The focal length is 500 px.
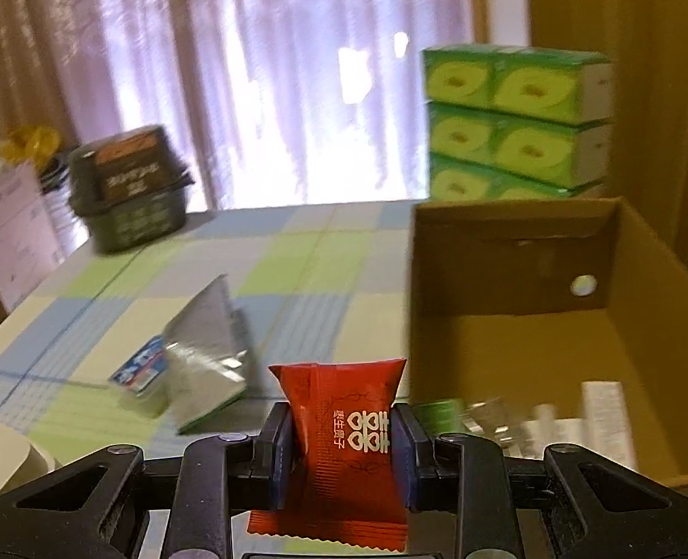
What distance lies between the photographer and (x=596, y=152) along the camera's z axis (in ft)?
1.913

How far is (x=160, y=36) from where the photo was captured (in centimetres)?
144.8

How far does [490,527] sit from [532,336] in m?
0.456

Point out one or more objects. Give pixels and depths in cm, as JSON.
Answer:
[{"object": "red candy packet", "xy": [340, 435], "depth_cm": 13.2}]

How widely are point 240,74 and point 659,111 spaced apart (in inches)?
50.23

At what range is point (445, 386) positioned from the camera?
0.443 metres

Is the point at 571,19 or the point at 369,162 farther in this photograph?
the point at 369,162

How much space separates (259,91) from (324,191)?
418mm

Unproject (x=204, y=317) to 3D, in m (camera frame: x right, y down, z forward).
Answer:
(-0.137, 0.037, 0.487)

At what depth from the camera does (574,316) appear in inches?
19.76

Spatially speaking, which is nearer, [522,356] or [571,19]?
[522,356]

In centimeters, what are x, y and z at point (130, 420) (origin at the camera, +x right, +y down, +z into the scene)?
(-20.3, 13.3, 44.2)

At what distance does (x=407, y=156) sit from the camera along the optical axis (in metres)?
1.640

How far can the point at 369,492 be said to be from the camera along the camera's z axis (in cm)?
12.8

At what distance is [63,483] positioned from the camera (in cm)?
7.2

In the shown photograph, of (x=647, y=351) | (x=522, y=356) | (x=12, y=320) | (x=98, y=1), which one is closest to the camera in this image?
(x=647, y=351)

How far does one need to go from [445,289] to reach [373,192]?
49.34 inches

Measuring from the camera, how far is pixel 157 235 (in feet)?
2.611
